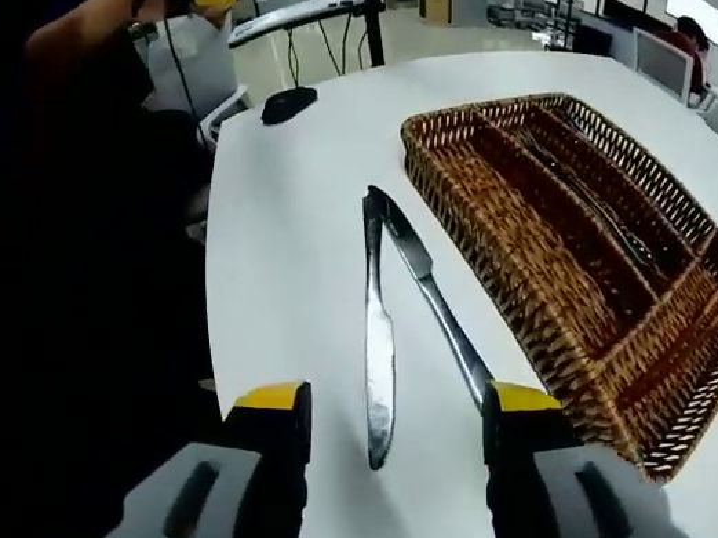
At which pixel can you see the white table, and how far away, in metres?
(292, 243), 0.255 metres

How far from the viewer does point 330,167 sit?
1.019ft

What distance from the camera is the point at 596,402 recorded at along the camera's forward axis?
0.340ft

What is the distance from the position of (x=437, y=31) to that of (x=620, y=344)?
4658 mm

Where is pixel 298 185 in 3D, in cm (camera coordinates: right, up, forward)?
(-6.6, 8.9, 30.1)

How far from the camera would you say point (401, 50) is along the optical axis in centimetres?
254.2

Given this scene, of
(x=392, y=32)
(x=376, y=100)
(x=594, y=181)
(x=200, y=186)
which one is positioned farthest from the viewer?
(x=392, y=32)

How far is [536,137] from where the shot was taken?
0.881ft

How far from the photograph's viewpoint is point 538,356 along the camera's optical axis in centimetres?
15.2

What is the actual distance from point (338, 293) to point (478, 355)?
0.362ft

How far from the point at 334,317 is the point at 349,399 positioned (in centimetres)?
6.0

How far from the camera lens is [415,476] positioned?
5.45 inches

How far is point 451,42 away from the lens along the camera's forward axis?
2.645 metres

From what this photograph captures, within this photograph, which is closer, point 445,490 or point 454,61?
point 445,490

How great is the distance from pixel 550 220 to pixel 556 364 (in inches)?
5.10

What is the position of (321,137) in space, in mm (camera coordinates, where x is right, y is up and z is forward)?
(-52, 171, 353)

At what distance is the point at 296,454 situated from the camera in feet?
0.249

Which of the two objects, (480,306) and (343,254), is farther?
(343,254)

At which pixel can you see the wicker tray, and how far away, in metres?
(583, 257), 0.179 metres
